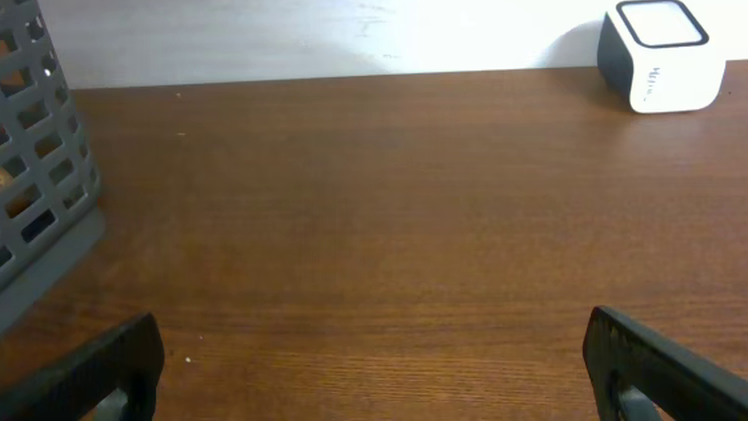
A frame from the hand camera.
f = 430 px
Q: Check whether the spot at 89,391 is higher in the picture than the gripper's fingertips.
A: no
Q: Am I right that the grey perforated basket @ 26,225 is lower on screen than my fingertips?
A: no
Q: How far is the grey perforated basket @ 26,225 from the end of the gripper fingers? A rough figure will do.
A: 30cm
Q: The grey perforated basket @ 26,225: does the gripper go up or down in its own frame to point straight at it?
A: down
